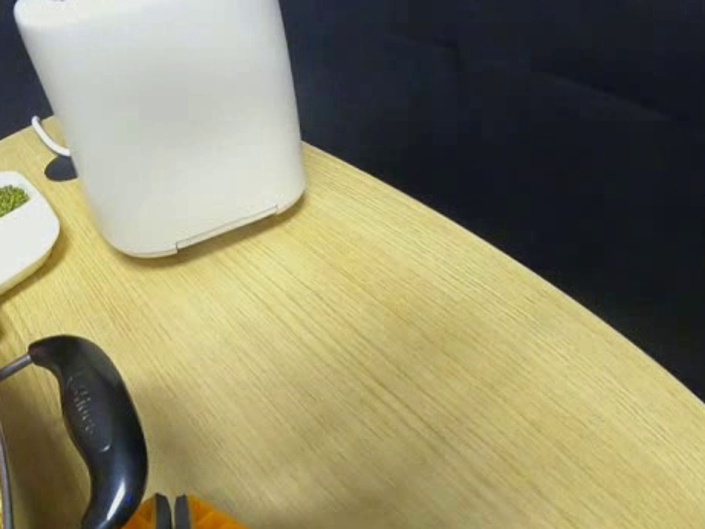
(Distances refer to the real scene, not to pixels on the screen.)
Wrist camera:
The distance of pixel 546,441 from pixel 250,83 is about 8 in.
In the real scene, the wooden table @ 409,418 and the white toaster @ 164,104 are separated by 7 in, point to point.
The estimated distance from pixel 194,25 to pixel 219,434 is 7 in.
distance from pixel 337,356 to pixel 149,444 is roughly 3 in
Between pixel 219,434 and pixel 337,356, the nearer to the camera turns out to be pixel 219,434.
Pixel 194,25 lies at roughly 7 in from the camera.
